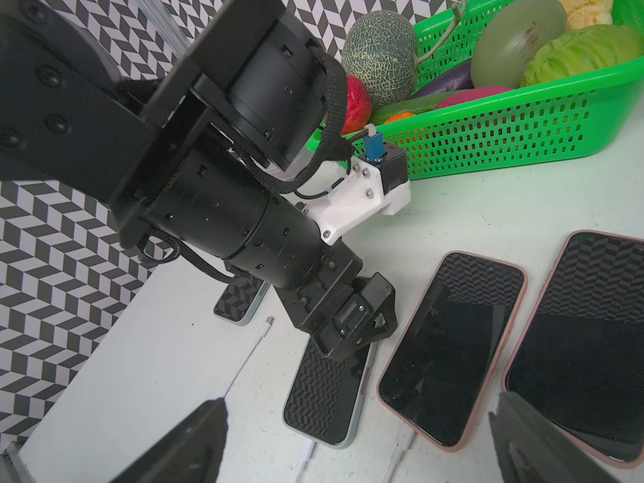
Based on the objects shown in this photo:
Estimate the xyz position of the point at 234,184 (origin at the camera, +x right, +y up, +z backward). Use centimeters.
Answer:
(-4.9, 3.0, -15.7)

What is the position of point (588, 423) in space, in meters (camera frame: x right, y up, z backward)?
(0.154, -0.098, -0.148)

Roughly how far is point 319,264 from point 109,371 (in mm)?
438

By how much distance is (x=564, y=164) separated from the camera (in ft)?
0.87

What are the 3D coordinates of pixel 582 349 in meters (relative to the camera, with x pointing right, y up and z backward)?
(0.170, -0.066, -0.169)

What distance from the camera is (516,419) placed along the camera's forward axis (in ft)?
0.25

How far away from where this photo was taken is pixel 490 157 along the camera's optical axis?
286 mm

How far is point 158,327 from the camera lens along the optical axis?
44.1 cm

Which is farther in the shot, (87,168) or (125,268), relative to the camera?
(125,268)

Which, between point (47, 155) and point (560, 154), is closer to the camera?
point (47, 155)

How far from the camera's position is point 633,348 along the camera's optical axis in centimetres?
15.8

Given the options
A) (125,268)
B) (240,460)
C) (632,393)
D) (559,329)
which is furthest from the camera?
(125,268)

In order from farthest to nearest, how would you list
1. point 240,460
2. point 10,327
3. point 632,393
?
point 10,327
point 240,460
point 632,393

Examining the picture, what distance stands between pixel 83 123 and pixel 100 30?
2.143ft

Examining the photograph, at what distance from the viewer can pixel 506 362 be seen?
0.19 m

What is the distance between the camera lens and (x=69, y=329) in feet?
1.64

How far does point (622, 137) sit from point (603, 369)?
0.23 metres

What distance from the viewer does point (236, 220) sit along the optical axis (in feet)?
0.52

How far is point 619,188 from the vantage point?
22.7cm

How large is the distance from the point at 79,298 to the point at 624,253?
29.35 inches

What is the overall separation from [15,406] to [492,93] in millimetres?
785

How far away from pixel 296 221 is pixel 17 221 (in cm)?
53.9
